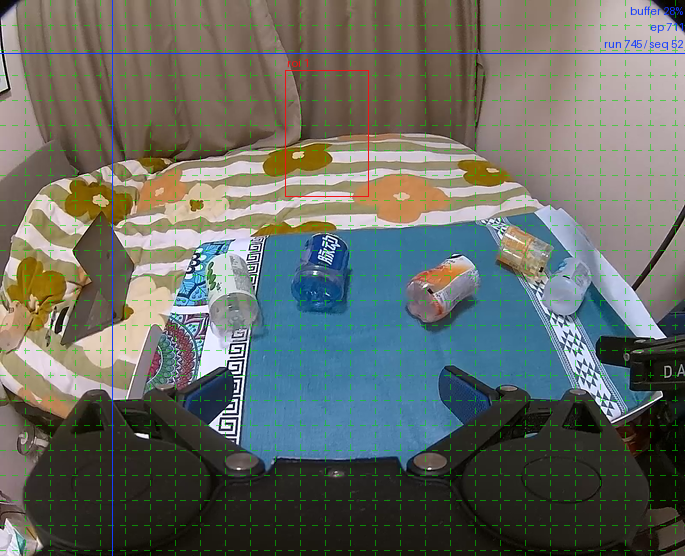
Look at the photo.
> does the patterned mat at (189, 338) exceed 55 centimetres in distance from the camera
no
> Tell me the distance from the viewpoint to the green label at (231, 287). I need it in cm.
36.1 centimetres
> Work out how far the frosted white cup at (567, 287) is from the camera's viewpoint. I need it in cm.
34.1 centimetres
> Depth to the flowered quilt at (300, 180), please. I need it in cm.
101.2 centimetres
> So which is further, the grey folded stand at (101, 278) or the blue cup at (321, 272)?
the grey folded stand
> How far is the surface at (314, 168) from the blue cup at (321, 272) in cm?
80.0 centimetres
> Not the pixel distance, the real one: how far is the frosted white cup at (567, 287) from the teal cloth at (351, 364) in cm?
30.2 centimetres
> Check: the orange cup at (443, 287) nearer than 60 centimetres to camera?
yes
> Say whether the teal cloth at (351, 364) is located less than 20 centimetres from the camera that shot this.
no
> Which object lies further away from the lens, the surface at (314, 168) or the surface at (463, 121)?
the surface at (463, 121)
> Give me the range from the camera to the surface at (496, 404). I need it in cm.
8.4 centimetres
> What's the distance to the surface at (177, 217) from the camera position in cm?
94.7 centimetres
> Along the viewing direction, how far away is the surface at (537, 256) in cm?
38.3 centimetres
